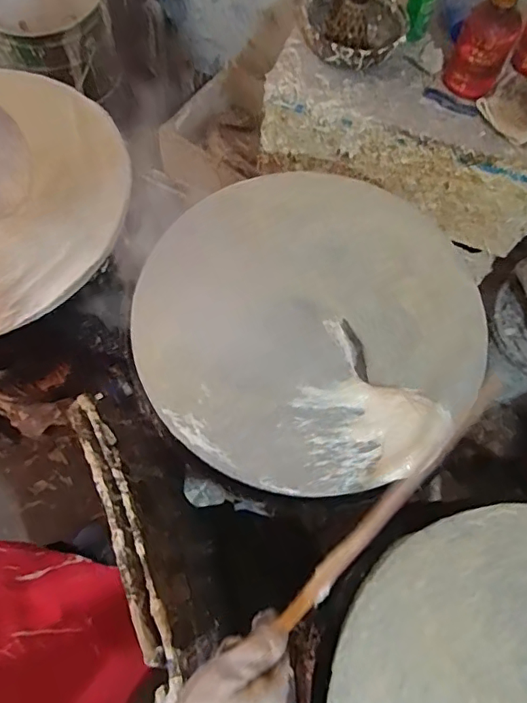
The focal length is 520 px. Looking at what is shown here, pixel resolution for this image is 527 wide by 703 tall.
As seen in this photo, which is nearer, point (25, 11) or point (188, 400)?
point (188, 400)

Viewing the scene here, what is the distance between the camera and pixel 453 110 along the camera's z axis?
2.405 ft

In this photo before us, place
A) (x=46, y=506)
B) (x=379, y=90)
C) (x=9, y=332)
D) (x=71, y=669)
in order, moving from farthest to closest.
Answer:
(x=46, y=506) > (x=379, y=90) > (x=9, y=332) > (x=71, y=669)

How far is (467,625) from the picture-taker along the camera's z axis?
47.2cm

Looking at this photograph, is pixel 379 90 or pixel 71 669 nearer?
pixel 71 669

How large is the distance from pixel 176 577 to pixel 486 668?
364mm

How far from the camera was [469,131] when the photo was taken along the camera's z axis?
722 millimetres

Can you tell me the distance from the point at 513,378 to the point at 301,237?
811 mm

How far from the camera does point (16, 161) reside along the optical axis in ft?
1.324

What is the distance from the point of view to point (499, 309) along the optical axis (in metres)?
1.178

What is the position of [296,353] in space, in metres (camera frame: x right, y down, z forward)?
(0.034, 0.002, 0.553)

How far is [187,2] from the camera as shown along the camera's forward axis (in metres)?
1.445

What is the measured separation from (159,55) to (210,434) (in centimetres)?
147.8

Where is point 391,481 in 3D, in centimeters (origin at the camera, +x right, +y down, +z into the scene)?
(12.4, 12.7, 51.4)

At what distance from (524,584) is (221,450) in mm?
306

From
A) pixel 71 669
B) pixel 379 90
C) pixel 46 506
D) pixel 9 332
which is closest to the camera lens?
pixel 71 669

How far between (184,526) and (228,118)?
50.03 inches

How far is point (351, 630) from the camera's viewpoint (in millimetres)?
466

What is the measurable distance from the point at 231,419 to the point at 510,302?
906mm

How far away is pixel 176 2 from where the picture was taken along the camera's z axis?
4.773 ft

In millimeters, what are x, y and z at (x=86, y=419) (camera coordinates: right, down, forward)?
(-216, 83, 635)

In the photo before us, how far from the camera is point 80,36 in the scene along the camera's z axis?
3.927ft
